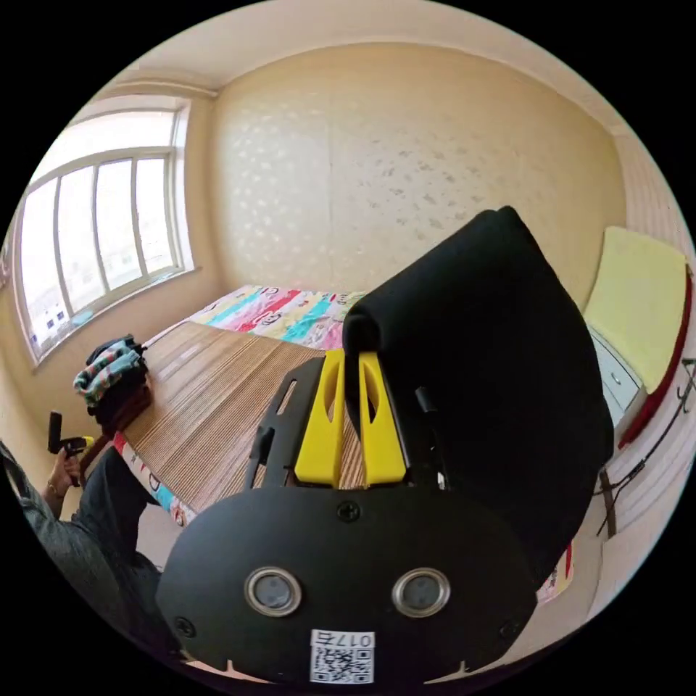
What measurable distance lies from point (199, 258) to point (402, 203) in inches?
78.62

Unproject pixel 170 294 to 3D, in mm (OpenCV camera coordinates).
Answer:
(-1703, -599, 1433)

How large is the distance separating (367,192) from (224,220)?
1473 mm

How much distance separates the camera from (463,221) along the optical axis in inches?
44.55

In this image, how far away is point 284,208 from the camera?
141.5cm

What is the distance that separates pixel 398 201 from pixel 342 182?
0.450 metres

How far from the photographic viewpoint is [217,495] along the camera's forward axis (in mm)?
436

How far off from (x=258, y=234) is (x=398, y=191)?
1.301 metres

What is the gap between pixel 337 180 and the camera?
1.194m

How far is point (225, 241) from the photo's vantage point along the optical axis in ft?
5.573

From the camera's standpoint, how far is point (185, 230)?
1374 mm

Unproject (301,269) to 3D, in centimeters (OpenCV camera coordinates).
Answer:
(-42.7, -80.1, 171.5)

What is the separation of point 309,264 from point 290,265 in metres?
0.204

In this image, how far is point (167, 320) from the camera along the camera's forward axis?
144.7 centimetres

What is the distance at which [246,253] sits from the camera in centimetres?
174.1

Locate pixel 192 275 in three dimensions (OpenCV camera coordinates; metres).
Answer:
(-1.599, -0.840, 1.604)

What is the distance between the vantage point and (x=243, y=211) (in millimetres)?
1485
